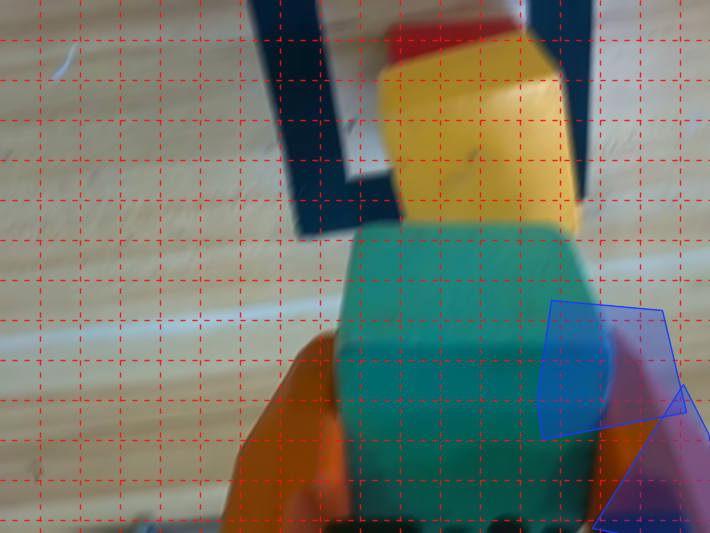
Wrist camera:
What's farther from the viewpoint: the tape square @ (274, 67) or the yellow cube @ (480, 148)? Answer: Measured from the camera, the farther of the tape square @ (274, 67) and the yellow cube @ (480, 148) is the tape square.
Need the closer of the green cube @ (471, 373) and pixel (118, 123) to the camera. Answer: From the camera's viewpoint, the closer of the green cube @ (471, 373) and pixel (118, 123) is the green cube @ (471, 373).
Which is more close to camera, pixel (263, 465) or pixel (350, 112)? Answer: The nearer to the camera, of pixel (263, 465) and pixel (350, 112), is pixel (263, 465).
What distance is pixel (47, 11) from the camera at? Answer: In this image, the depth of pixel (47, 11) is roughly 218 millimeters.
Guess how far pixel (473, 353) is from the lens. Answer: The camera sees pixel (473, 353) at a depth of 101 millimeters.
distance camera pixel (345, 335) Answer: Measured from the camera, pixel (345, 335) is 105 millimeters away.
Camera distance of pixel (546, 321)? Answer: The camera is separated from pixel (546, 321) by 103 millimeters.
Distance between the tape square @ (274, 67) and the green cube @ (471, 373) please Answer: In the real scene, the tape square @ (274, 67) and the green cube @ (471, 373) are separated by 150 millimeters, point to point.
